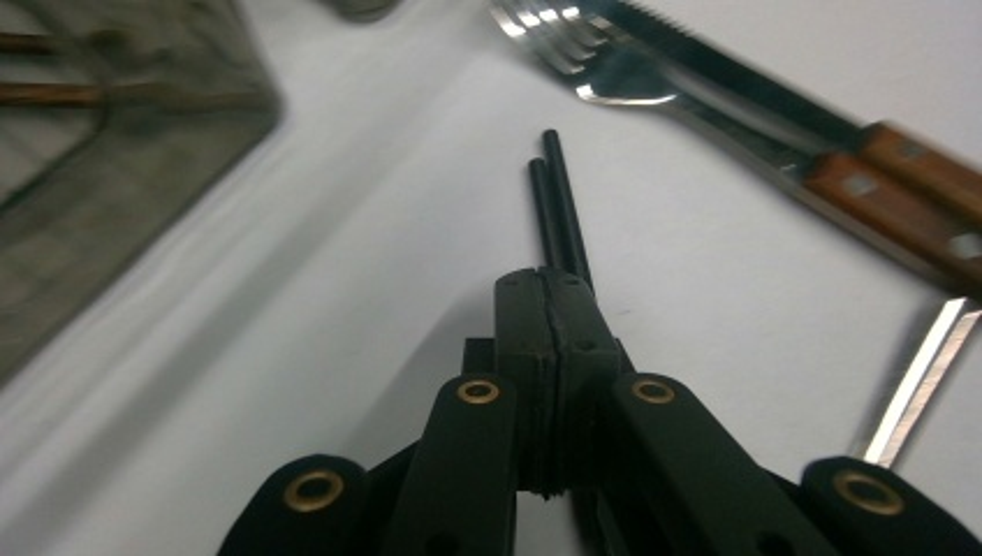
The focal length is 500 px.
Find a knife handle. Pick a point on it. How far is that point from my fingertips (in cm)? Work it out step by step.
Where the fingertips would meet: pixel (536, 306), depth ≈ 11.2 cm
Knife handle: pixel (925, 235), depth ≈ 11.5 cm
Forward = object depth − fingertip depth = 11.5 − 11.2 = 0.3 cm
Right of the fingertips ≈ 9.0 cm
Down from the fingertips ≈ -1.6 cm
Straight-line distance = √(forward² + right² + down²) = √(0.3² + 9.0² + (-1.6)²) = 9.1 cm
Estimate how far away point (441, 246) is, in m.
0.119
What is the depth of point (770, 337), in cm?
11.5
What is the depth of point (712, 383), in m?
0.111
